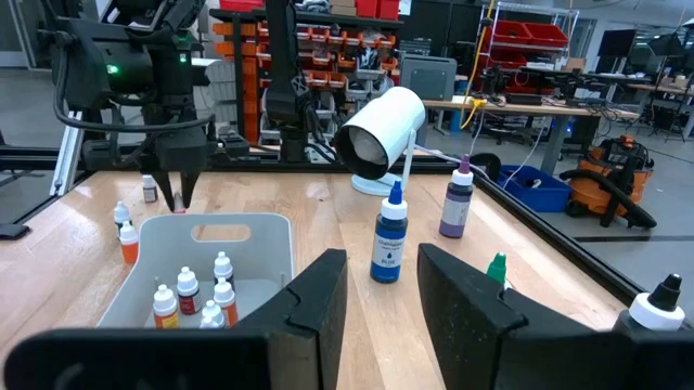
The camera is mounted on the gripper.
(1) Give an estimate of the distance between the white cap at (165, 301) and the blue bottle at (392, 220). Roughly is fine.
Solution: About 8 inches.
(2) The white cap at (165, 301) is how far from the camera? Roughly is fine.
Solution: About 11 inches.
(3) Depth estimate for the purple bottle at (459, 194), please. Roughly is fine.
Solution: About 18 inches.
